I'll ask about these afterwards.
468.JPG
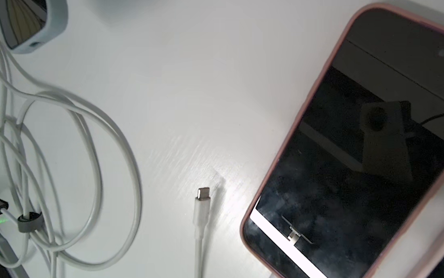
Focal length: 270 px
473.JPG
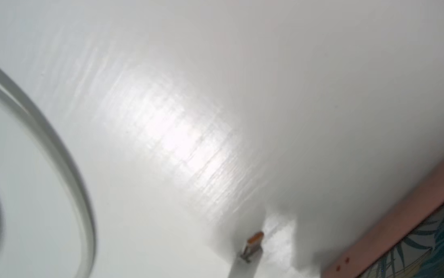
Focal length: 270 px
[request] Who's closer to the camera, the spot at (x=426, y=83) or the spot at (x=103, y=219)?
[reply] the spot at (x=426, y=83)
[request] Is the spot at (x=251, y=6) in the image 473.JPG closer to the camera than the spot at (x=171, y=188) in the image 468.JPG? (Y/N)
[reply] Y
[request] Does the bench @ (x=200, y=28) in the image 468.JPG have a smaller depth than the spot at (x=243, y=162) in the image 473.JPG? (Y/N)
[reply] N
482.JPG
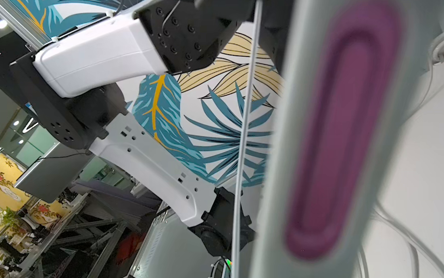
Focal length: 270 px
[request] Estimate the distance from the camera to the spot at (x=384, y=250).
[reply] approximately 0.337 m
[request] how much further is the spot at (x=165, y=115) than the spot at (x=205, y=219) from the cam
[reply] approximately 0.344 m
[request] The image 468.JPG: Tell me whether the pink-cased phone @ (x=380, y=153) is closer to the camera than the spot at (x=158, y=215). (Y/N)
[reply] Y
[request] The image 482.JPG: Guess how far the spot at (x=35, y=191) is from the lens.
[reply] approximately 0.904 m
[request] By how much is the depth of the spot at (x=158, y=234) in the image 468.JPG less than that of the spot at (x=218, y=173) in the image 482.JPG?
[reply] 0.638 m
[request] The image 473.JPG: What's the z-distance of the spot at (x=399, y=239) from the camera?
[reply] approximately 0.076 m
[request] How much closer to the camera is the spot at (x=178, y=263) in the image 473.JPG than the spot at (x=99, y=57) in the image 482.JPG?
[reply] 0.201 m
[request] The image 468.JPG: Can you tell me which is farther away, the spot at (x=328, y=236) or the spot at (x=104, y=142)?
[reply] the spot at (x=104, y=142)
